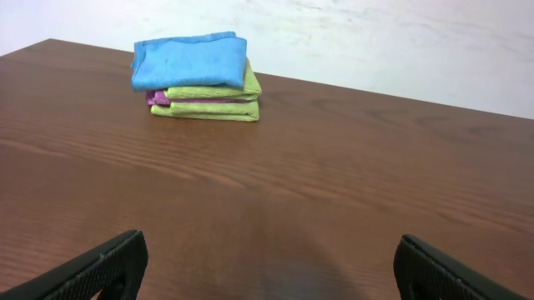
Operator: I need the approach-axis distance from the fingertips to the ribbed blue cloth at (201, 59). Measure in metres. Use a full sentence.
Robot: The forward offset of the ribbed blue cloth at (201, 59) from the gripper's fingertips along the gripper's pointing direction is 0.355 metres.
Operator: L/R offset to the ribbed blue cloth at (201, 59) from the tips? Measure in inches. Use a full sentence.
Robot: With respect to the gripper tips, the lateral displacement of the ribbed blue cloth at (201, 59) is 4.0 inches left.
